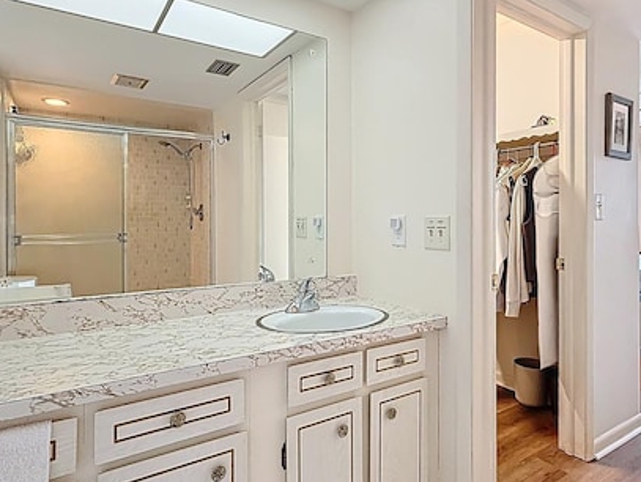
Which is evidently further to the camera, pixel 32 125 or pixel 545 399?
pixel 545 399

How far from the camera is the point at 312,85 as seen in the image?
2027 mm

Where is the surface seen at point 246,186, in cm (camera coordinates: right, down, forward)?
(-32, -24, 193)

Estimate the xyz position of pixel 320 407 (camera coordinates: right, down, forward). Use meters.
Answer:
(0.00, 0.52, 1.37)

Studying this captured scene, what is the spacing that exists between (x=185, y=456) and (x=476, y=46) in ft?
5.10

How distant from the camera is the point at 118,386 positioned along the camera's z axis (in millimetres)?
1016

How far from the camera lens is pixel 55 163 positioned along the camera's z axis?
1552 millimetres

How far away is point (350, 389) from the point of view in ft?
4.64

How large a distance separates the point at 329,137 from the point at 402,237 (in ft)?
1.99

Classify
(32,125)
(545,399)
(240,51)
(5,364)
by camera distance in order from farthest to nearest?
(545,399) > (240,51) > (32,125) > (5,364)

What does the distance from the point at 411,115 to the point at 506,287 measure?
53.4 inches

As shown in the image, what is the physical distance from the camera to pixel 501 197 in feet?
8.69

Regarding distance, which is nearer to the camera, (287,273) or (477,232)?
(477,232)

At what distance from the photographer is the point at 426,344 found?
5.24ft

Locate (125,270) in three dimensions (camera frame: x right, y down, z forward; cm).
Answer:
(-71, 11, 162)

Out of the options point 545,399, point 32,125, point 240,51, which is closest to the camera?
point 32,125

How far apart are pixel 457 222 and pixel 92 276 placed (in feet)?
4.29

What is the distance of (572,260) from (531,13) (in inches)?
46.4

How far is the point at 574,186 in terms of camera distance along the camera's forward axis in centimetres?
211

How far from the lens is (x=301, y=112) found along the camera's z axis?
2.04 metres

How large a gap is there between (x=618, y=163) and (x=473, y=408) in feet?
5.33

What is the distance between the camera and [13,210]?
1483mm
